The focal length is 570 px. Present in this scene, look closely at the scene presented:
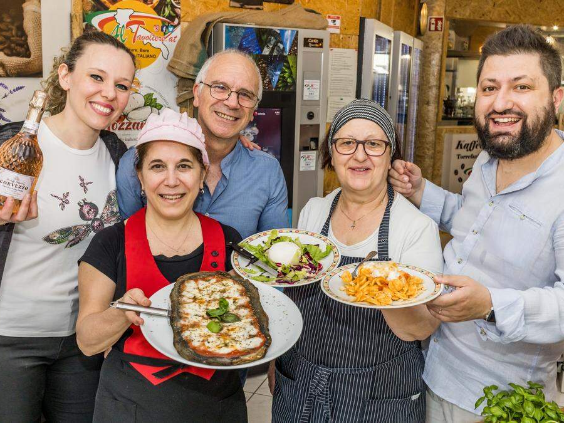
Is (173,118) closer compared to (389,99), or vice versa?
(173,118)

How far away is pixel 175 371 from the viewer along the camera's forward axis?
1.73m

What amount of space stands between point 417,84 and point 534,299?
6.61 metres

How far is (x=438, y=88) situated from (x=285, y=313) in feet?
24.0

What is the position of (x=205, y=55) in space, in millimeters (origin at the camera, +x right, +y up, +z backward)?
(-532, 1082, -3936)

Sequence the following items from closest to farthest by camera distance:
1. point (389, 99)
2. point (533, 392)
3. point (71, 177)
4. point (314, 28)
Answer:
point (533, 392) < point (71, 177) < point (314, 28) < point (389, 99)

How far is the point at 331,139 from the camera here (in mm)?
2017

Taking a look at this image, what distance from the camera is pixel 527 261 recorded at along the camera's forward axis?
1.75 metres

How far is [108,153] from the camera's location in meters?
2.25

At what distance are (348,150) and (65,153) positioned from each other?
3.34ft

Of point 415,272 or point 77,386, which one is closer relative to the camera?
point 415,272

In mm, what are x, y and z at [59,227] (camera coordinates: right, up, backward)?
(-788, -55, -2005)

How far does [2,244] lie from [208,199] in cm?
75

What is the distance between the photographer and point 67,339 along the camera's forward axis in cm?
208

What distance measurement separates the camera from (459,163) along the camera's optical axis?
27.6 ft

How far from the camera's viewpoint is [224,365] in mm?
1503

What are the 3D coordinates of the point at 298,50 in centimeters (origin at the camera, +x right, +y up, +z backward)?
(13, 123, -436)

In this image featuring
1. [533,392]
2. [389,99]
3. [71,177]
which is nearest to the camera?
[533,392]

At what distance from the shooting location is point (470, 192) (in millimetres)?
2010

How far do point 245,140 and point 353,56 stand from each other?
332 centimetres

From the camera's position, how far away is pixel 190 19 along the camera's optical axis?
4.23m

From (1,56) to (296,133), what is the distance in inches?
87.3

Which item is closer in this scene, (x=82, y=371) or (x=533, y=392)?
(x=533, y=392)
